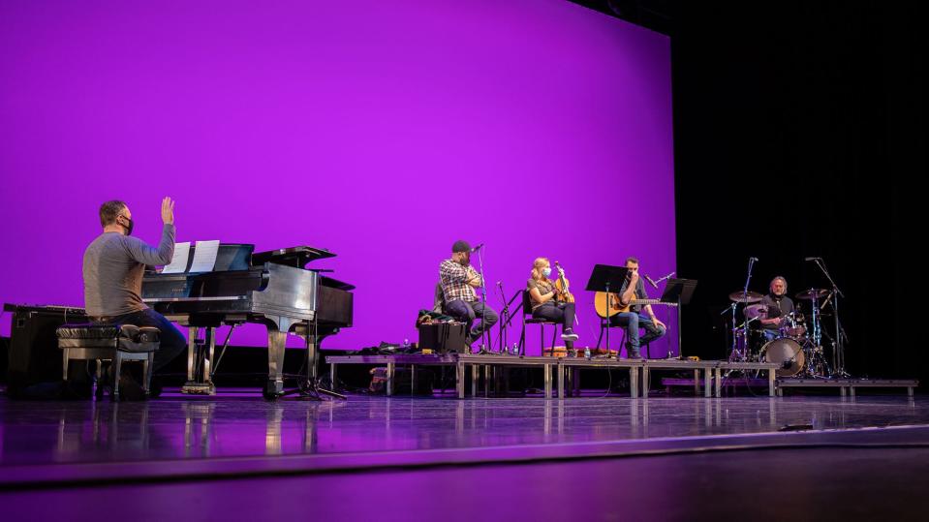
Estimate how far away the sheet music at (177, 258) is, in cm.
480.5
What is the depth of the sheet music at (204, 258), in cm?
462.5
